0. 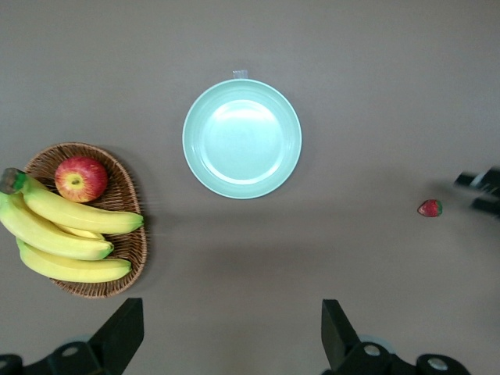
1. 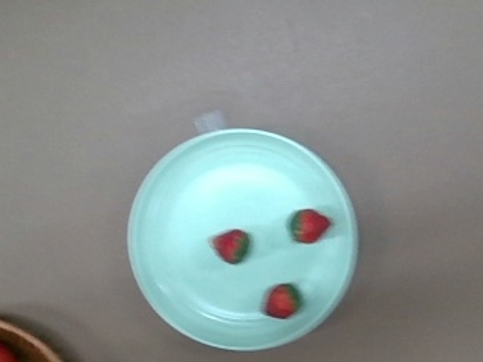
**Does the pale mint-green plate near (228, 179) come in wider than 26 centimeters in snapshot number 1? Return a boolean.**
false

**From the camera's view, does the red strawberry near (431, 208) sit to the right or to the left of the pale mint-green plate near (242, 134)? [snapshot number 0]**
right

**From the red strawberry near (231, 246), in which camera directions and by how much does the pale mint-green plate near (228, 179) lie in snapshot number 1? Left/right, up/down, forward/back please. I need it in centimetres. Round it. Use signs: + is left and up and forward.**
(0, 6, 2)

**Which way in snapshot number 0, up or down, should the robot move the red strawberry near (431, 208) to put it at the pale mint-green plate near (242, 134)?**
up

